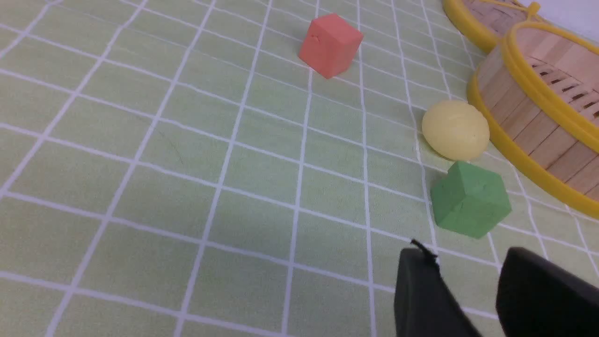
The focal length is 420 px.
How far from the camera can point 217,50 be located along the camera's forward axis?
331mm

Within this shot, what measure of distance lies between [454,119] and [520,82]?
0.084 meters

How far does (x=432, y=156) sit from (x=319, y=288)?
167mm

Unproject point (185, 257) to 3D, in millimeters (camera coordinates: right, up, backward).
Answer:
(-58, -41, -210)

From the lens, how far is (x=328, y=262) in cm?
23.8

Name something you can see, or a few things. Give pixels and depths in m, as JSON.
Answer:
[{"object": "basket wall", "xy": [529, 121], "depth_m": 0.358}]

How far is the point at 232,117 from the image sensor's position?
0.288 m

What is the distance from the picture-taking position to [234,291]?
208 millimetres

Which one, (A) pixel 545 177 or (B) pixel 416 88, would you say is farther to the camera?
(B) pixel 416 88

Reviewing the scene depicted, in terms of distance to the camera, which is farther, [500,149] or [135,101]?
[500,149]

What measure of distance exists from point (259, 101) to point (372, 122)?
9.5 cm

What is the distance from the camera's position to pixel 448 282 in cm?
26.1

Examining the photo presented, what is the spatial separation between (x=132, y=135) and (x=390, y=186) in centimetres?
17.2

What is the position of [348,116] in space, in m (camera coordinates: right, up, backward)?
(0.037, 0.045, -0.336)

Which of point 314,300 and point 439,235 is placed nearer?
point 314,300

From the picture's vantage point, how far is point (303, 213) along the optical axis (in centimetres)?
25.5

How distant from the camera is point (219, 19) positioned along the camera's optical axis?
362 millimetres

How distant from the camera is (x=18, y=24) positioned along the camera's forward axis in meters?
0.273
